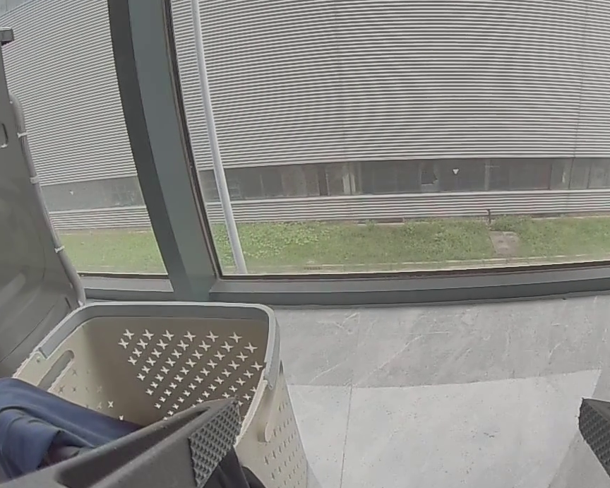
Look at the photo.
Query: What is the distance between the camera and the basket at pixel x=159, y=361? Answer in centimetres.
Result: 63.3 centimetres from the camera.
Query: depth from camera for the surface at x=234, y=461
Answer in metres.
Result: 0.329 metres.
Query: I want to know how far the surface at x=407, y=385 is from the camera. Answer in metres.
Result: Estimated at 0.777 metres.
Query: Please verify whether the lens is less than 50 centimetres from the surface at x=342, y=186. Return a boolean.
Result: False
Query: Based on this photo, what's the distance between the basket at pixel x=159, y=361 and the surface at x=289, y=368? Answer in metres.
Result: It comes to 0.352 metres.
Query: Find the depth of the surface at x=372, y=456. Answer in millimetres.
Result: It's 642 millimetres away.
